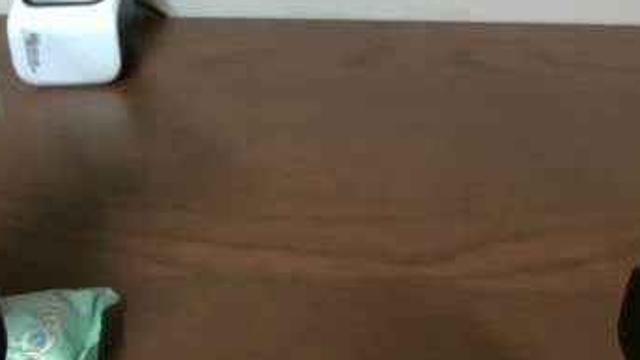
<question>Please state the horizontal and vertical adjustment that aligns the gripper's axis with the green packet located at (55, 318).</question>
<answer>left 0.105 meters and down 0.114 meters</answer>
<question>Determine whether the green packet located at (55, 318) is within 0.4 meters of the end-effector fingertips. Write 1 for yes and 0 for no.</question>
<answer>1</answer>
